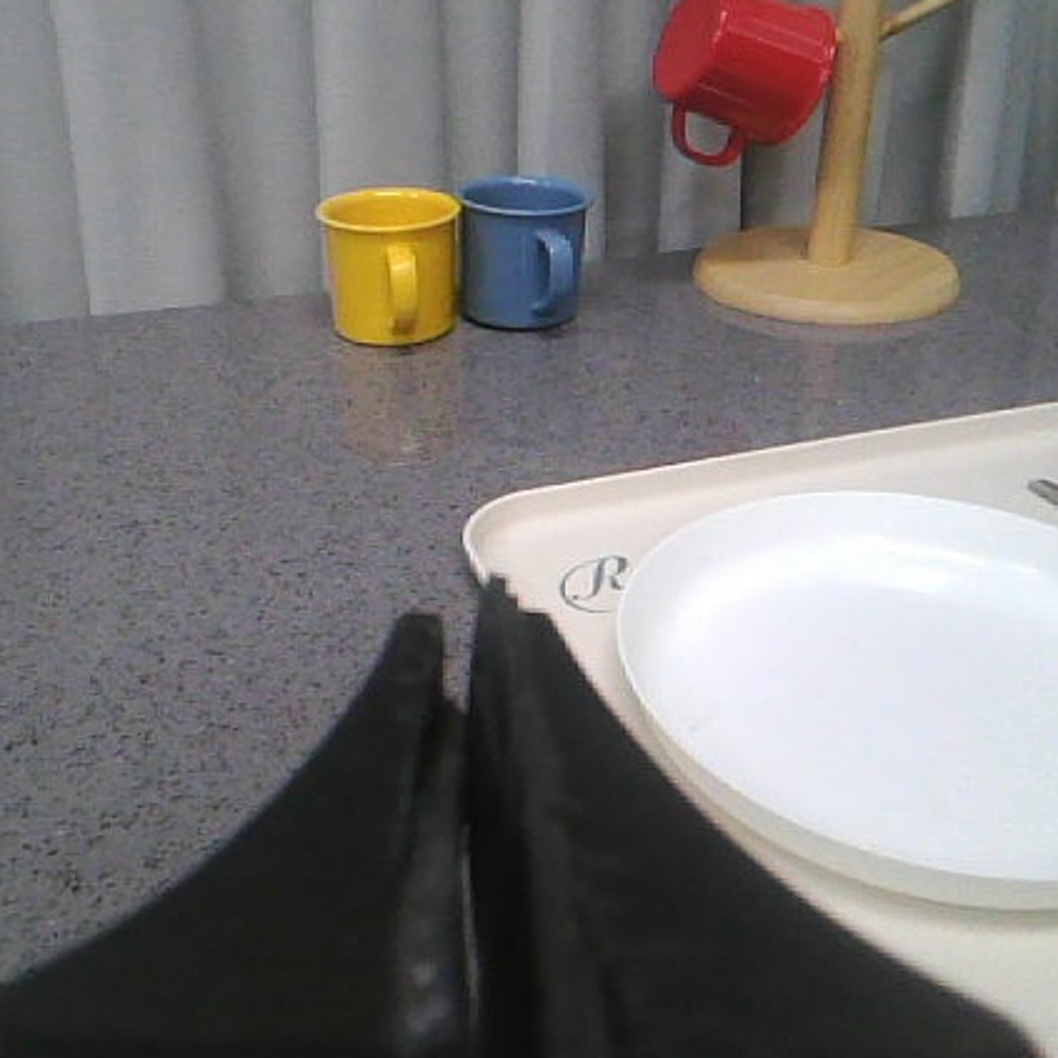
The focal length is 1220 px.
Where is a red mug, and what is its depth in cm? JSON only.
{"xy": [741, 56], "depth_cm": 61.8}
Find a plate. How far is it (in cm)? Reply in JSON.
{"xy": [964, 706], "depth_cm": 36.7}
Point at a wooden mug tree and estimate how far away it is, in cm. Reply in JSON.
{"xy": [836, 273], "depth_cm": 70.6}
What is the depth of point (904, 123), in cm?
81.7
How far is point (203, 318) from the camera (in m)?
0.689
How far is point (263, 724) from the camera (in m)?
0.368
